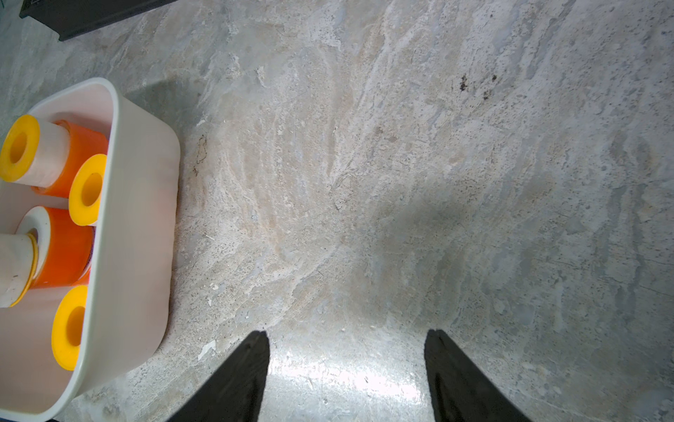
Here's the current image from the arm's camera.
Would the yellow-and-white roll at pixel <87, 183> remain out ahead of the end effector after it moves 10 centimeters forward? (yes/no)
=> Yes.
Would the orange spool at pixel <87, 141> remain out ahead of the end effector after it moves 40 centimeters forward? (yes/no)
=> No.
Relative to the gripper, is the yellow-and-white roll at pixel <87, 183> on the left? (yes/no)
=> Yes.
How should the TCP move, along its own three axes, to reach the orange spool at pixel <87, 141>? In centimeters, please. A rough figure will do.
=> 24 centimeters to the left / 4 centimeters up / 16 centimeters forward.
